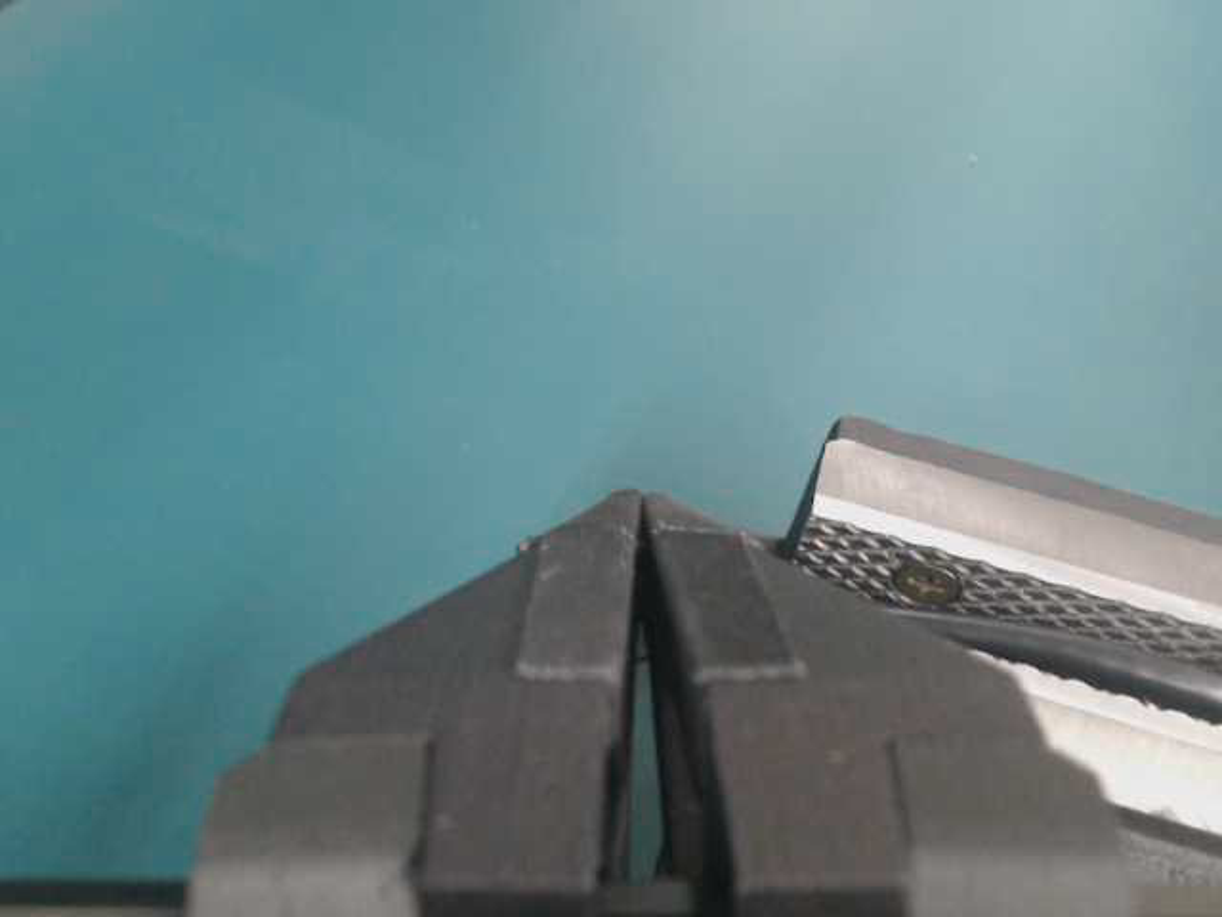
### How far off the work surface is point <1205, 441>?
Its height is 0.0 cm.

